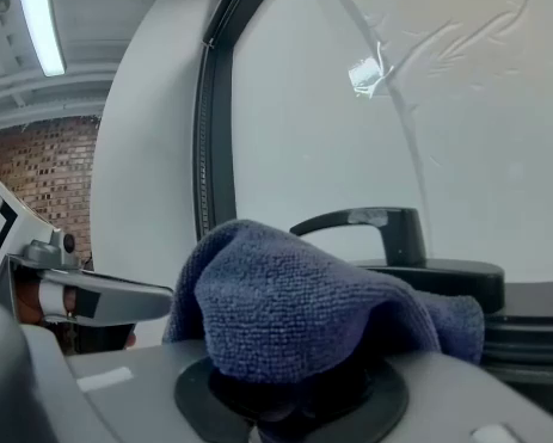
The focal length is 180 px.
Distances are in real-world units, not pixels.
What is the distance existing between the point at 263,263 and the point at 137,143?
57.1 centimetres

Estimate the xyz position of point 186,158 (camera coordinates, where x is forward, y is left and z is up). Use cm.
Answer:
(48.9, 25.6, 18.1)

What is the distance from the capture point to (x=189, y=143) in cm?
49.5

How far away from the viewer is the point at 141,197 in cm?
42.0

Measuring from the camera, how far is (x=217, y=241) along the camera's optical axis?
76mm

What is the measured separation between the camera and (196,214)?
1.470ft

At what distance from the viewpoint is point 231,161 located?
0.452 m

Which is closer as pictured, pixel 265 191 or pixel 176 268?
pixel 265 191

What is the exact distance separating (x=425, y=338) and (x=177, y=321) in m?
0.114

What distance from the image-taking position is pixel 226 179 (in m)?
0.441

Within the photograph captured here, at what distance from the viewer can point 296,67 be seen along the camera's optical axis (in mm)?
244

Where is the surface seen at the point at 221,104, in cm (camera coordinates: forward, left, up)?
(46.0, 15.7, 32.6)

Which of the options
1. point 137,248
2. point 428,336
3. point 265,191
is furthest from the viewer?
point 137,248

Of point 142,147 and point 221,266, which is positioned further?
point 142,147

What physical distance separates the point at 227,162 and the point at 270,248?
43.2cm

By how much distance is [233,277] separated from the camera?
6.2cm

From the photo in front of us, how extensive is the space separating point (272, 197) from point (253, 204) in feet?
0.234
